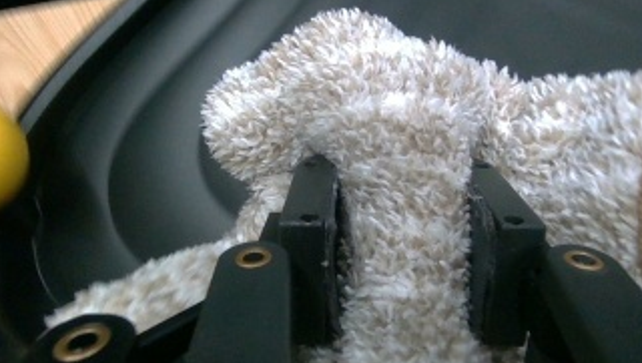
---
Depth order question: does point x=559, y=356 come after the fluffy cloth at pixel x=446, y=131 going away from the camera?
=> No.
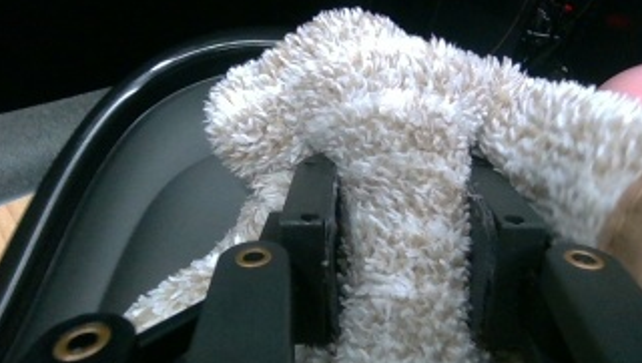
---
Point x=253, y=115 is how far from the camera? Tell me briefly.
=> In camera coordinates, point x=253, y=115 has a depth of 4.6 inches.
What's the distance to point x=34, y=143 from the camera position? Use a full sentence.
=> In this image, the depth of point x=34, y=143 is roughly 45.6 inches.
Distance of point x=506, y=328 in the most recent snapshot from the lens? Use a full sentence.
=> Along the camera's viewing axis, point x=506, y=328 in the most recent snapshot is 3.2 inches out.
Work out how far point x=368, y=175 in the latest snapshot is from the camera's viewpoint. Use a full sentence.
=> Point x=368, y=175 in the latest snapshot sits 3.7 inches from the camera.
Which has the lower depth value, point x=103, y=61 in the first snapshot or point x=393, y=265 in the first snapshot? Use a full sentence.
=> Of the two, point x=103, y=61 in the first snapshot and point x=393, y=265 in the first snapshot, the one nearest the camera is point x=393, y=265 in the first snapshot.
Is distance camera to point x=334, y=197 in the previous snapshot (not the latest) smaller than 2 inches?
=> No.
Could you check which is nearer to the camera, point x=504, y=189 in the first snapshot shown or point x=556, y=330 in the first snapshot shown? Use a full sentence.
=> Of point x=504, y=189 in the first snapshot shown and point x=556, y=330 in the first snapshot shown, the lower depth value goes to point x=556, y=330 in the first snapshot shown.
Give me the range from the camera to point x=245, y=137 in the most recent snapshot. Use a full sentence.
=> Along the camera's viewing axis, point x=245, y=137 in the most recent snapshot is 4.5 inches out.
